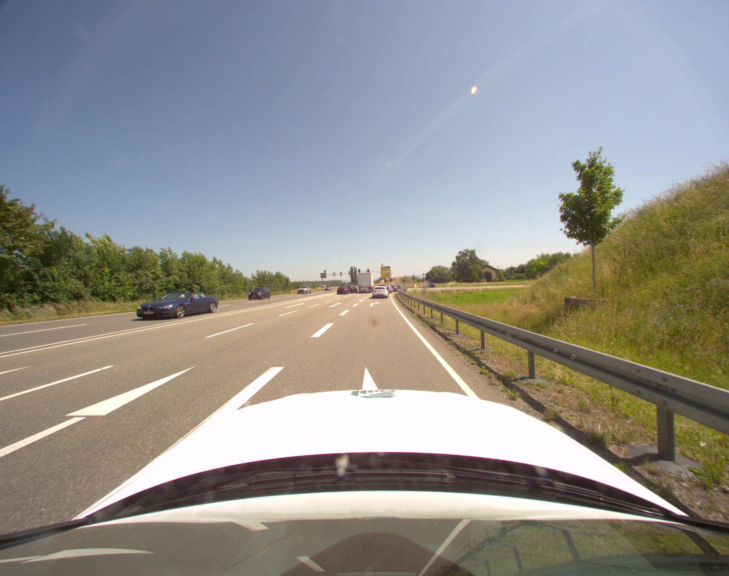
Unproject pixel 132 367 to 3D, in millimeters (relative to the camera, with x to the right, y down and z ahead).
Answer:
(-4625, 1556, 5313)

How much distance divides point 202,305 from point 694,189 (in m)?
21.5

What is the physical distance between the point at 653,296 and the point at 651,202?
802cm

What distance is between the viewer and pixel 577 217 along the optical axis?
9.73m

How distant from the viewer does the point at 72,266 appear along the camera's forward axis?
1955cm

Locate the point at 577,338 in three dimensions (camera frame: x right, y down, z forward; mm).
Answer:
(4362, 1084, 5729)

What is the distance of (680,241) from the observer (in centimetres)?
796

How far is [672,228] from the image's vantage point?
912 cm

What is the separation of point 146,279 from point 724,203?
112 feet

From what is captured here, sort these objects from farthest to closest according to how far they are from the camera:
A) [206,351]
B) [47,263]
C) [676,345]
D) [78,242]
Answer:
[78,242] > [47,263] > [206,351] > [676,345]

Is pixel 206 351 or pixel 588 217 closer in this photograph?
pixel 206 351

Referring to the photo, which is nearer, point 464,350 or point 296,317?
point 464,350

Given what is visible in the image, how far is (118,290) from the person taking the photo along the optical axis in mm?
22063

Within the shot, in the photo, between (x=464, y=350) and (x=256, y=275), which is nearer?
(x=464, y=350)

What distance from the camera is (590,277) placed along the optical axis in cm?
953

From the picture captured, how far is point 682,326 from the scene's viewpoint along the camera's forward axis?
5.22 metres

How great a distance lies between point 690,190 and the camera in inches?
387

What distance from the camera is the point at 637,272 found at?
29.3 feet

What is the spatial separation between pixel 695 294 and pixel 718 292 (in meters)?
0.30

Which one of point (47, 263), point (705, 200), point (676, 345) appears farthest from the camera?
point (47, 263)

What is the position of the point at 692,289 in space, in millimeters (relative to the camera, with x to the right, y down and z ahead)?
(6721, 72, 5678)

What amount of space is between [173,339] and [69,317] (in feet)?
43.8

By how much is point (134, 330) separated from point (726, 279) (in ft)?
54.9
